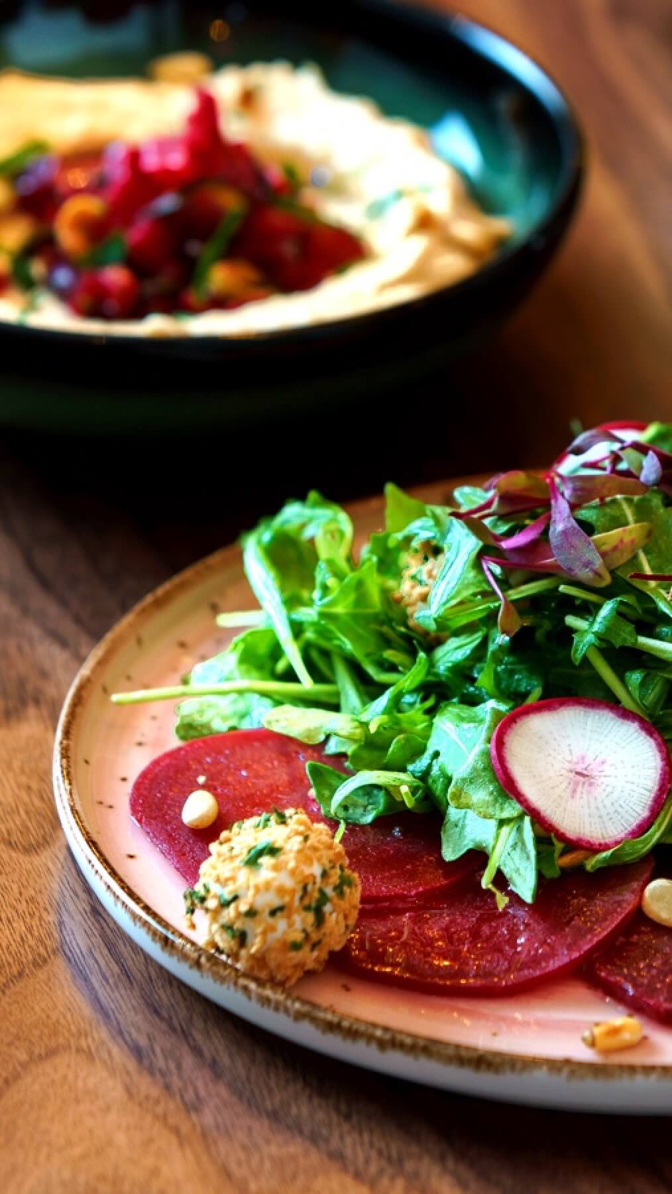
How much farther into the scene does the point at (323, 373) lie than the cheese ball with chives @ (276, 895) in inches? 5.9 in
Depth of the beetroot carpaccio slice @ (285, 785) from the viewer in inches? 15.9 in
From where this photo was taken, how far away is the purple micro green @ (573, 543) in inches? 15.7 in
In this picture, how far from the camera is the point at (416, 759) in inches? 15.6 in
